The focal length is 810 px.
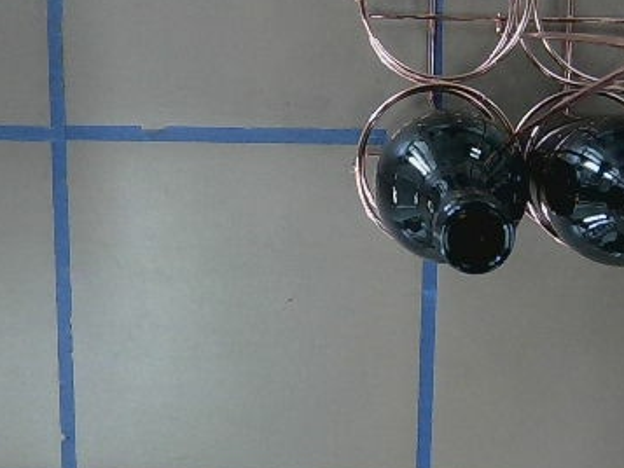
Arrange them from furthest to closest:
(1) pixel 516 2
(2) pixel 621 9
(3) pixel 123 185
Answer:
1. (3) pixel 123 185
2. (2) pixel 621 9
3. (1) pixel 516 2

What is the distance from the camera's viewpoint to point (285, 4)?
20.54 inches

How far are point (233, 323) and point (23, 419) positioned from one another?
6.35 inches

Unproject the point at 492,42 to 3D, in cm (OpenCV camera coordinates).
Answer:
(11.6, -12.3, 51.4)

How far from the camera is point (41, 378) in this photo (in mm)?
574

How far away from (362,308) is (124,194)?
0.174 metres

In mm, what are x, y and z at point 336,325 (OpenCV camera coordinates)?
(17, 62, 549)

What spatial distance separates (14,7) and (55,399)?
0.261 meters

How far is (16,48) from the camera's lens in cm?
54.3

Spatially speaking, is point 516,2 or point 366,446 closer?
point 516,2

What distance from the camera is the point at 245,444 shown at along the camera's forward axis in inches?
22.35

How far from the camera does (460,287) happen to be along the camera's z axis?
0.537 metres

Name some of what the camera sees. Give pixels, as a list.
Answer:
- wine bottle (457,184)

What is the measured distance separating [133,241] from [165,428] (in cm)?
13.1

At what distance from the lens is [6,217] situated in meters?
0.560

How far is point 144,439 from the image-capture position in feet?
1.883

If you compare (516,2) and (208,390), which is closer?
(516,2)

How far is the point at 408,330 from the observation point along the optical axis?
21.46 inches
